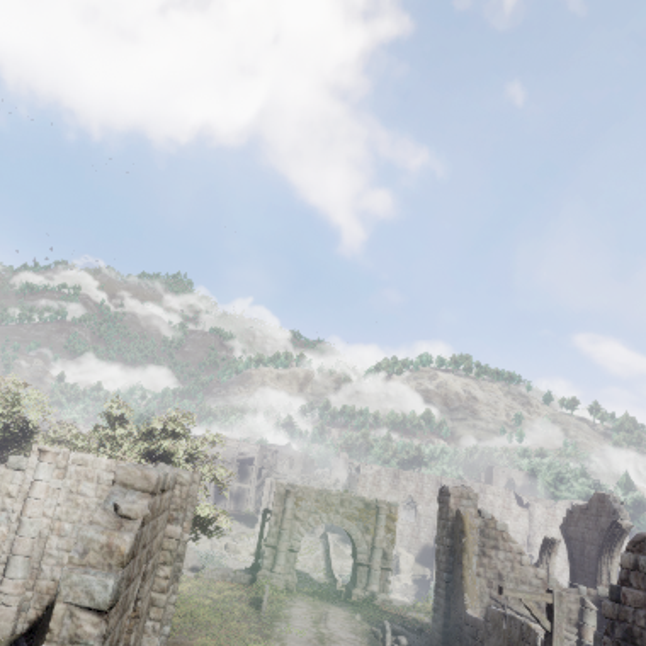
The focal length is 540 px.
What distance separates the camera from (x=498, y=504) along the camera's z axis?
6470 centimetres

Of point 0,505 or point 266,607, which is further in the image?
point 266,607

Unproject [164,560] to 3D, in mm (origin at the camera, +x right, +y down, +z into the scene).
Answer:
(-4123, 6160, 13317)

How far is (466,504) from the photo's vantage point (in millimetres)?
24910

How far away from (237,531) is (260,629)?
41.1 meters

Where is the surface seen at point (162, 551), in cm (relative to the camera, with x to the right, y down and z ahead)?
(-418, 596, 1336)

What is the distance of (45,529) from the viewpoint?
17361mm

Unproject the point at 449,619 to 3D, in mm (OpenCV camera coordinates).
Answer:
(5227, 12745, 23244)

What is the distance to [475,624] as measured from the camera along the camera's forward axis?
68.5 feet

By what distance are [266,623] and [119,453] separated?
394 inches

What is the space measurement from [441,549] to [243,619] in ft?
30.6

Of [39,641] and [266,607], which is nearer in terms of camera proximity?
[39,641]

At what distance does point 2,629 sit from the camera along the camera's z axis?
15.9 meters

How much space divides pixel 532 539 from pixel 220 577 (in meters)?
44.4

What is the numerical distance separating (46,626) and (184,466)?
57.2 ft

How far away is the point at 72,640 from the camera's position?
21.9 feet

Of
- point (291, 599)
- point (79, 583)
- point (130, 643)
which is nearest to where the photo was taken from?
point (79, 583)

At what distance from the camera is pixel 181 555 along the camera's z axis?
1787cm

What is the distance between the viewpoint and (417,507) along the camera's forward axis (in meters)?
64.1

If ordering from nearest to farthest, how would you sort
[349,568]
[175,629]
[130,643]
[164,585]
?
[130,643] → [164,585] → [175,629] → [349,568]

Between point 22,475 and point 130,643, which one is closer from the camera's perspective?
point 130,643

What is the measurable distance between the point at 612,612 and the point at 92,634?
13.0m

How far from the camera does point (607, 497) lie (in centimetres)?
3092
